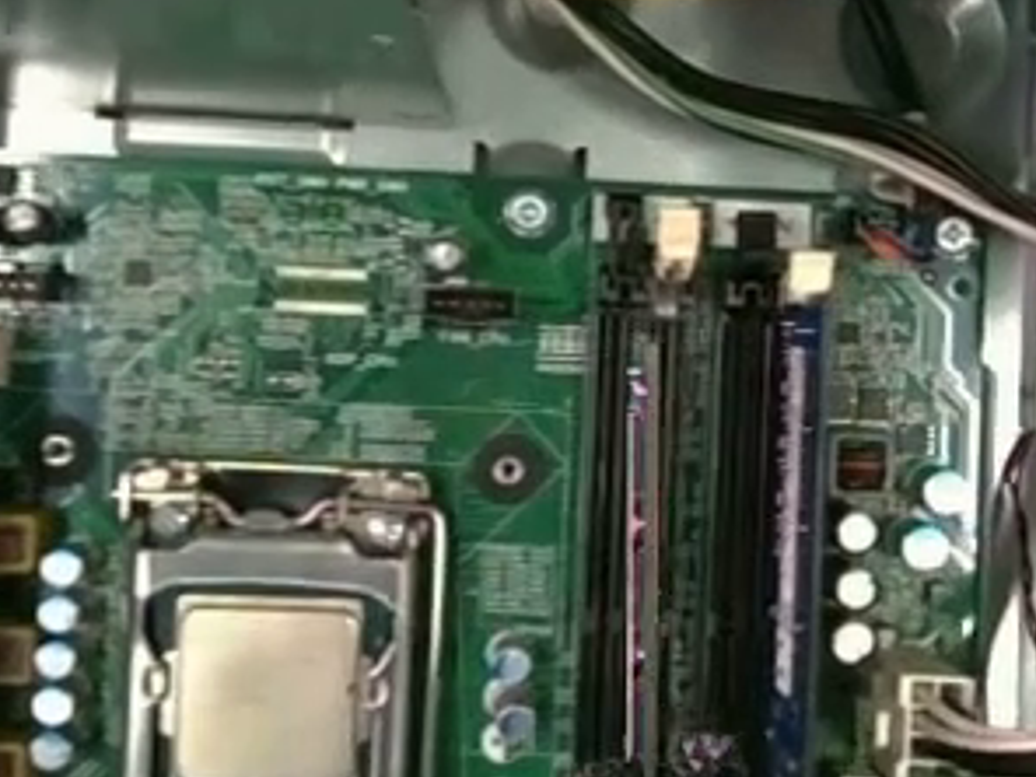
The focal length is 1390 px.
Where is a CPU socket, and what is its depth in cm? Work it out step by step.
Location: (285, 628)
Opposite edges: (131, 668), (421, 668)
Span in the image = 421 − 131 = 290 px
Real span ≈ 4.7 cm
Depth = focal length × real span / span in the image = 1390 × 4.7 / 290 = 22.5 cm
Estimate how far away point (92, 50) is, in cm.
18.5
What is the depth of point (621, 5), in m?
0.243
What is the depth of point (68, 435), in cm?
23.1
